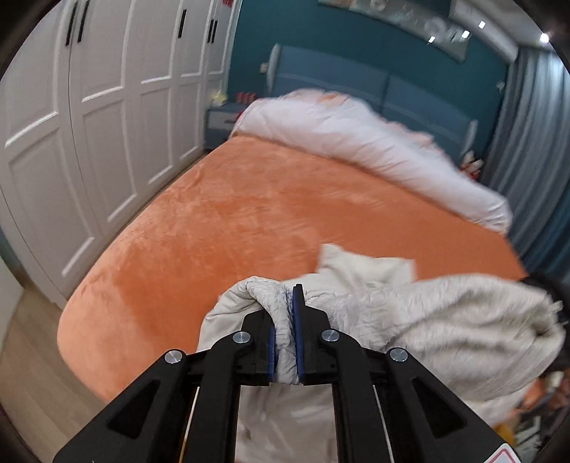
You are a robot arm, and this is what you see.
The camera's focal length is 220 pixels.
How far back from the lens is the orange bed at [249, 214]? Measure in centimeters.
55cm
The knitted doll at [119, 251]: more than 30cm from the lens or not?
knitted doll not found
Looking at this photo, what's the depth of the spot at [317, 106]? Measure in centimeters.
92cm
